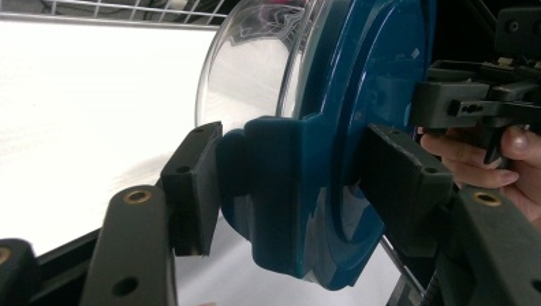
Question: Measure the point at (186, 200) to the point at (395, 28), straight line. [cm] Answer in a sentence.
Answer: It comes to 10 cm.

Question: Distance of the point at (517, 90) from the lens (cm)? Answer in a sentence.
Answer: I'd estimate 16 cm.

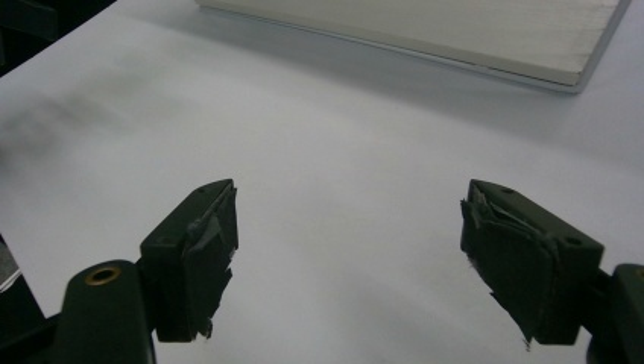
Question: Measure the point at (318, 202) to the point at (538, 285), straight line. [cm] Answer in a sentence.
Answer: It comes to 15 cm.

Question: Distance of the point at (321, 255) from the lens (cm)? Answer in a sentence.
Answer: I'd estimate 19 cm.

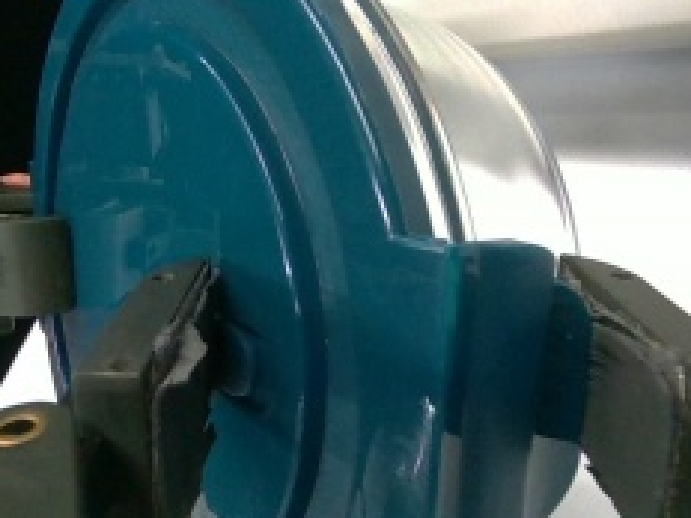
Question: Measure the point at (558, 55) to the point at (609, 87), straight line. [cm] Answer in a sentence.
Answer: It comes to 3 cm.

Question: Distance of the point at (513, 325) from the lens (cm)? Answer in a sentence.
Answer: I'd estimate 7 cm.

